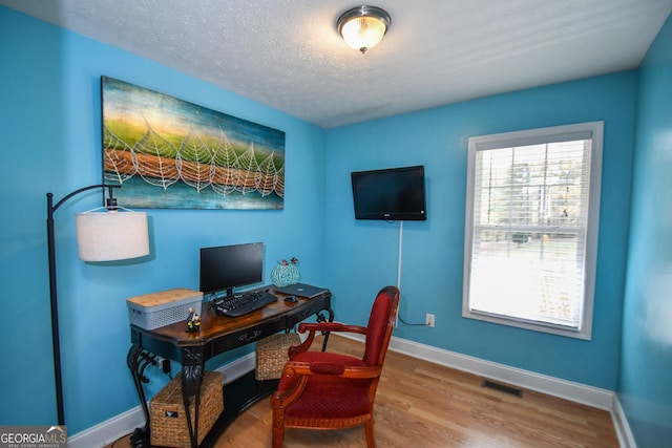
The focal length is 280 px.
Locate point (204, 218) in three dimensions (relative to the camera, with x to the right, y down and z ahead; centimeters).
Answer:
(-104, -4, 221)

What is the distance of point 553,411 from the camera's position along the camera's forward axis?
2039mm

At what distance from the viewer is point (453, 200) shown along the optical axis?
2.63 m

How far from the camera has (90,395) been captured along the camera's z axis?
1.67m

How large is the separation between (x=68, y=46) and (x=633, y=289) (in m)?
3.64

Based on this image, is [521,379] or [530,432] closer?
[530,432]

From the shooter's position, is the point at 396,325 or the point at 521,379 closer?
the point at 521,379

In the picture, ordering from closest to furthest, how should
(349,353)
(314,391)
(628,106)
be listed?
(314,391) < (628,106) < (349,353)

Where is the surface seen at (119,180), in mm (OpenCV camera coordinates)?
(-1338, -266, 1732)

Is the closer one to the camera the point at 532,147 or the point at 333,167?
the point at 532,147

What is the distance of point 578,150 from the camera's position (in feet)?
6.87

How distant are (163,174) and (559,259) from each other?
2997 millimetres

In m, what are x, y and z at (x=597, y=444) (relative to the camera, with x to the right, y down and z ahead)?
(1.63, 1.37, 1.75)

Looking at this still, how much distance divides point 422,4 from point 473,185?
1.58 m

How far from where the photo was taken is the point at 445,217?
2672 millimetres

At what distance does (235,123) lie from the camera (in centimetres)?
236

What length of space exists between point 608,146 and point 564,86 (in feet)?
1.80

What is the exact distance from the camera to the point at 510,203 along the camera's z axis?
7.71ft

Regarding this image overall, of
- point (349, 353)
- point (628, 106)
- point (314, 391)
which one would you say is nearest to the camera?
point (314, 391)

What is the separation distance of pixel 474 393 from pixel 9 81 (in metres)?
3.52

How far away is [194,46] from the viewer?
1.72 meters

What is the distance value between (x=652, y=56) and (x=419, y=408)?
2.67m

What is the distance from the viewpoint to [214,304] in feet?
6.45
